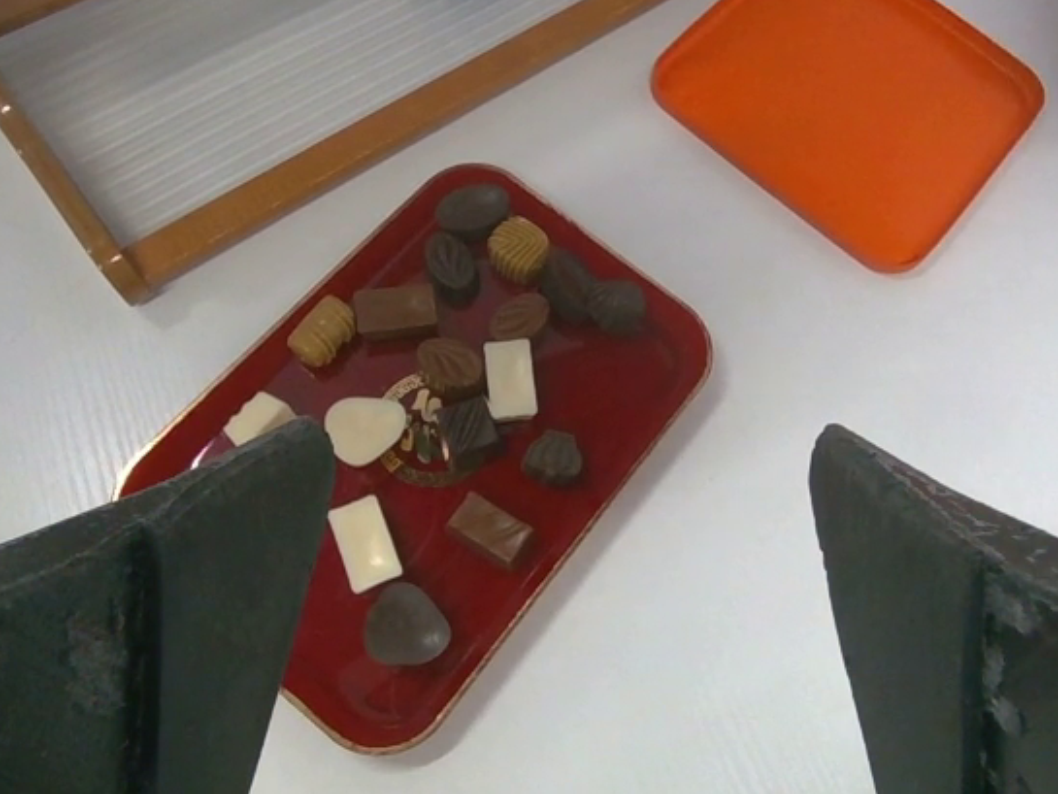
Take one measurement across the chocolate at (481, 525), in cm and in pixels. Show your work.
Physical size ≈ 3.4 cm
Endpoints: (457, 510), (525, 552)
Size in the image = sqrt((525 - 457)^2 + (552 - 510)^2) = 80 px
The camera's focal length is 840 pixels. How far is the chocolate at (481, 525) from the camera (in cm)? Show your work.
Depth = focal length * physical size / size in the image = 840 * 3.4 / 80 = 35.7 cm
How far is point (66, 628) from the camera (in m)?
0.076
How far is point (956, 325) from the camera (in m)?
0.446
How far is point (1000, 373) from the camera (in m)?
0.438
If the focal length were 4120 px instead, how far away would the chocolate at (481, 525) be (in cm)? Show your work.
Depth = focal length * physical size / size in the image = 4120 * 3.4 / 80 = 175.1 cm
